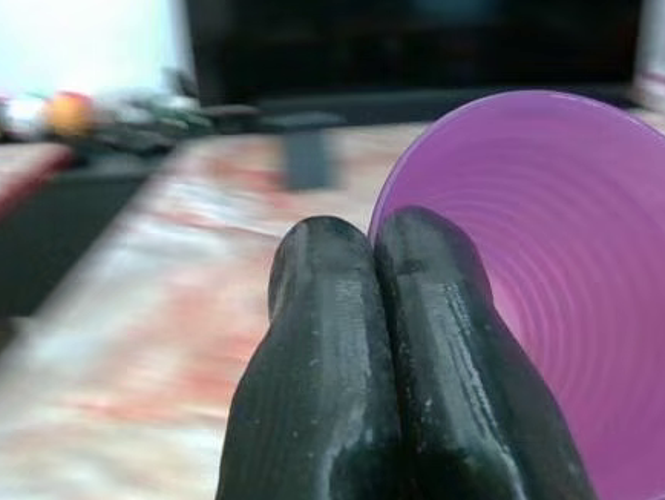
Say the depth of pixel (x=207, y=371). about 16.5 inches
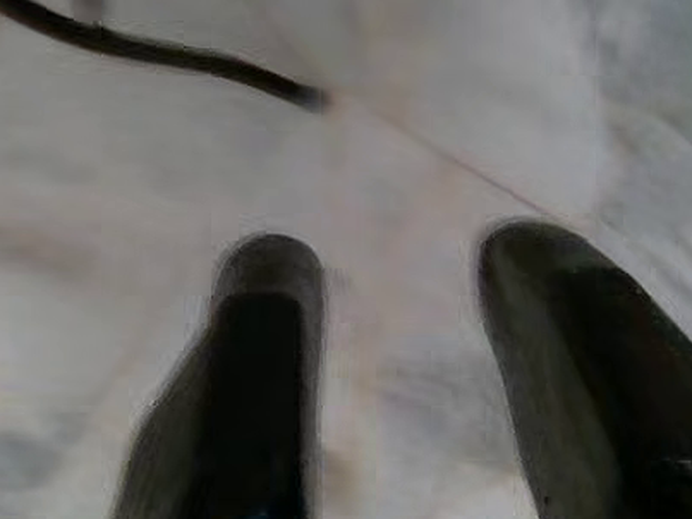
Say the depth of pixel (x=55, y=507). about 24.3 inches
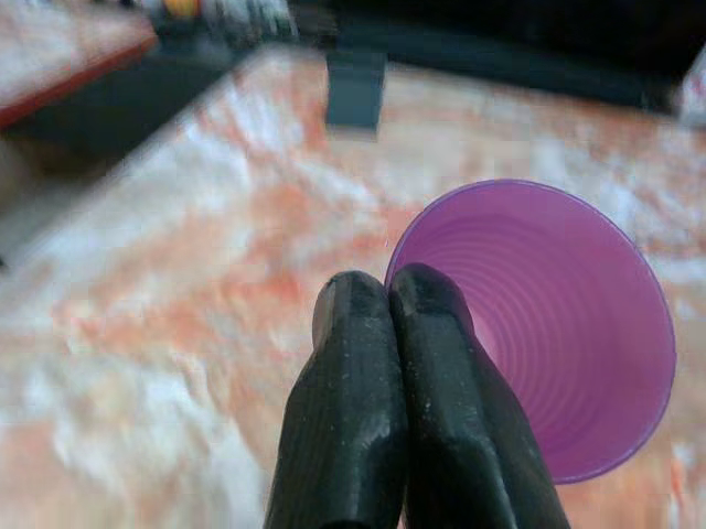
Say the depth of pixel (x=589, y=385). about 5.1 inches
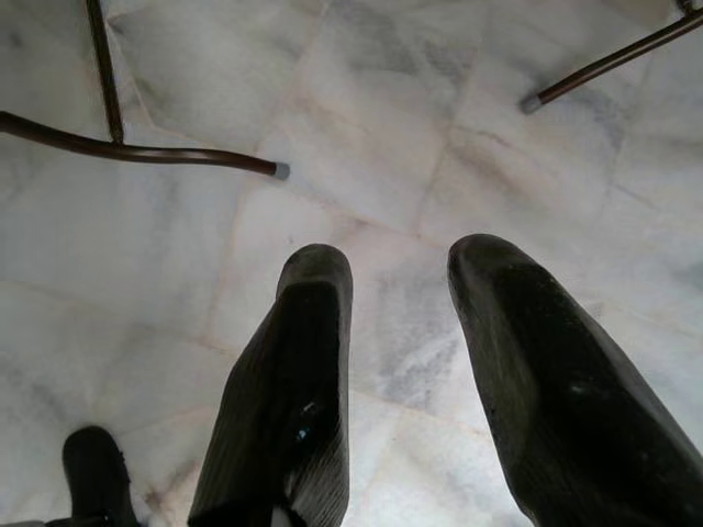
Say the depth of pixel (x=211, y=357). about 25.7 inches
